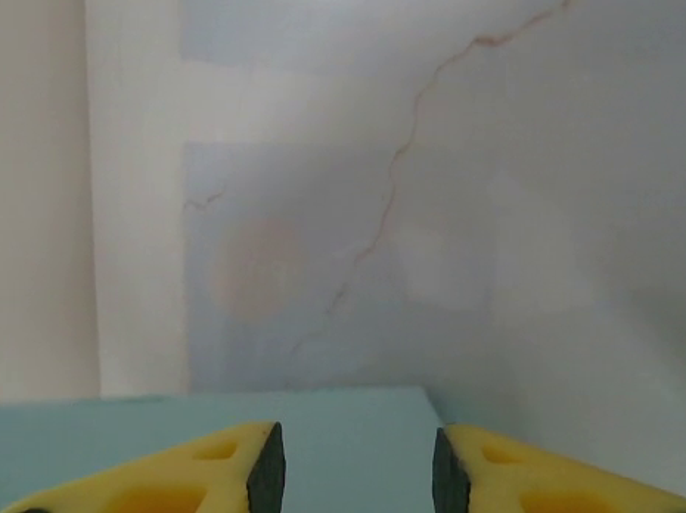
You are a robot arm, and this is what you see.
Operator: Does the point at (210, 347) lie beyond 0.1 metres of the camera?
Robot: Yes
Operator: how far the point at (183, 434) from the point at (474, 180)
Tell me briefly.
Robot: I get 0.087 metres.
Operator: For the log: distance between the point at (402, 123) and the point at (289, 62)? Tell me briefly.
Robot: My estimate is 0.076 metres.
Operator: Give me the range from the camera to the point at (104, 451). Tell me briefly.
Robot: It's roughly 0.112 metres from the lens.
Operator: How far would I have to move to get from the point at (260, 177) to the point at (210, 347) in a straight line? Tell me briefly.
Robot: Somewhere around 0.124 metres.
Operator: distance from camera to the point at (260, 177)? Tell me briefly.
Robot: 0.250 metres, roughly.
